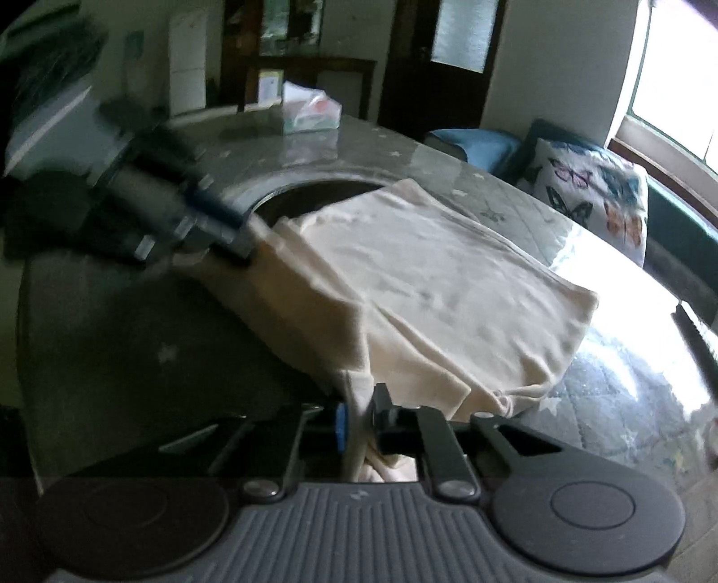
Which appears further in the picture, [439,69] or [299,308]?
[439,69]

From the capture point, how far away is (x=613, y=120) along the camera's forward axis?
46.22 inches

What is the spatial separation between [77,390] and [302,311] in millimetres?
176

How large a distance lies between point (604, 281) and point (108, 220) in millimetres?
495

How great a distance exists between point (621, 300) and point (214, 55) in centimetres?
515.8

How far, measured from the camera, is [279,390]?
0.197m

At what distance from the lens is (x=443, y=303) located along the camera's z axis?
26.6 centimetres

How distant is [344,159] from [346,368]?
17.20 inches

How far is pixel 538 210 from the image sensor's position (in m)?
0.462

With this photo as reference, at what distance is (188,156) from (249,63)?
295.8cm

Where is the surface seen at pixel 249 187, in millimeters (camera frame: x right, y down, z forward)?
(-140, -161, 391)

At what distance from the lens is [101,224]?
0.133m

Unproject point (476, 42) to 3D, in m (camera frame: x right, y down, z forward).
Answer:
(0.916, -2.105, 1.844)

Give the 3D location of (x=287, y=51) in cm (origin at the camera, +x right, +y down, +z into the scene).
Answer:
(-64.8, -238.5, 231.3)

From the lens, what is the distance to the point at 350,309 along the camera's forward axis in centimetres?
14.9

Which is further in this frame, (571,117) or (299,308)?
(571,117)

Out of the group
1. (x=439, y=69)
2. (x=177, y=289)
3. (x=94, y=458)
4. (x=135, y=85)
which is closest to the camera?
(x=94, y=458)

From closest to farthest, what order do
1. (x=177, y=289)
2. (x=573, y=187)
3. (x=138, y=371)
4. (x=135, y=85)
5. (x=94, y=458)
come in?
(x=94, y=458)
(x=138, y=371)
(x=177, y=289)
(x=573, y=187)
(x=135, y=85)

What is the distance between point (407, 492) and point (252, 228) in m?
0.195

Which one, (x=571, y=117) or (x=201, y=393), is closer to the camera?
(x=201, y=393)

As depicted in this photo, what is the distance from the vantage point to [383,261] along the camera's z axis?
0.992 feet

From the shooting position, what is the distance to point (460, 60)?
2027 millimetres

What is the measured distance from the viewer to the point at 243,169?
0.430m
